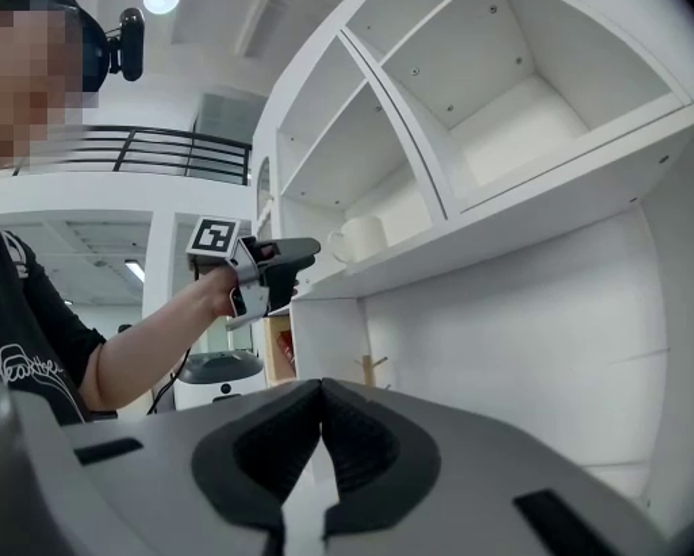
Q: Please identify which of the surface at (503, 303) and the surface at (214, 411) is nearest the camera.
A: the surface at (214, 411)
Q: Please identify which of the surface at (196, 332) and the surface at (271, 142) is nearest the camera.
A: the surface at (196, 332)
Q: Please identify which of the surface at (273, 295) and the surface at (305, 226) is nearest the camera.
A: the surface at (273, 295)
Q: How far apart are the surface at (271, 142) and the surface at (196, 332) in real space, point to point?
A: 702 mm
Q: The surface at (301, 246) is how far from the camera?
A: 313 mm
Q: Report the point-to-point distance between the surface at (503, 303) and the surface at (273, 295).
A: 419 mm
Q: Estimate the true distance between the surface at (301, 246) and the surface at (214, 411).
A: 271 mm
